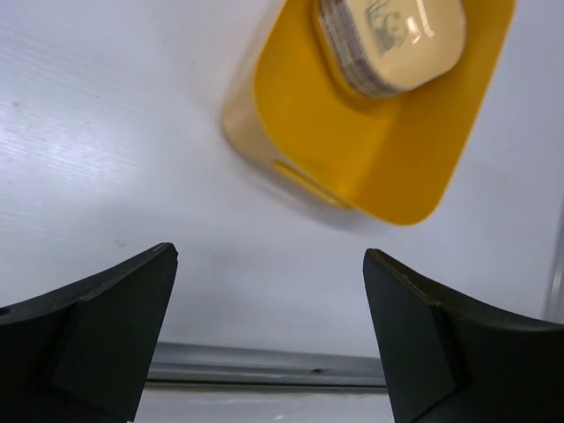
[request] Find the distance between point 337,105 and the camera.
[reply] 39.5 cm
[request] how far away is point 213,232 from the camera in this shot
[reply] 34.0 cm
[request] Quick one: depth of point 76,238?
[reply] 28.8 cm
[request] Judging by depth only, is point 132,48 nearer to the viewer than point 377,271?
[reply] no
[request] How much is the distance from point 337,105 to point 213,232?
[reply] 20.1 cm
[request] Find the depth of point 188,27.
[reply] 31.9 cm
